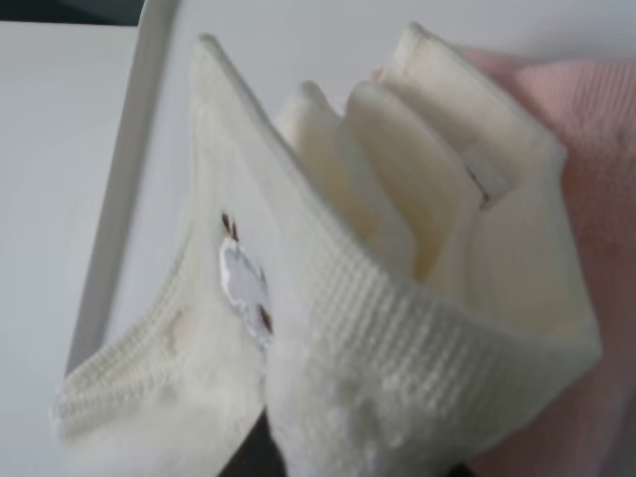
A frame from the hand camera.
> depth check: pixel [58, 339] vs pixel [360, 50], which is farther
[1] pixel [360, 50]
[2] pixel [58, 339]
[2]
> Let me check the distance from pixel [552, 38] to pixel [30, 403].
[1] 200 mm
[2] 343 mm
[3] 116 mm
[4] 68 mm
[2]
> Any idea how far pixel [48, 292] is from pixel [153, 52]?
[1] 101 mm
[2] 157 mm
[3] 65 mm
[2]
> Determine the additional camera distance of pixel [30, 403] over pixel [552, 38].
[1] 124 mm
[2] 78 mm
[3] 49 mm
[4] 197 mm
[4]
> What's the range from the camera to pixel [48, 292]?
[1] 351 mm
[2] 727 mm
[3] 505 mm
[4] 1048 mm
[1]
> Please determine whether pixel [29, 71] is closer to the camera than pixel [153, 52].
[1] No
[2] Yes
[1]
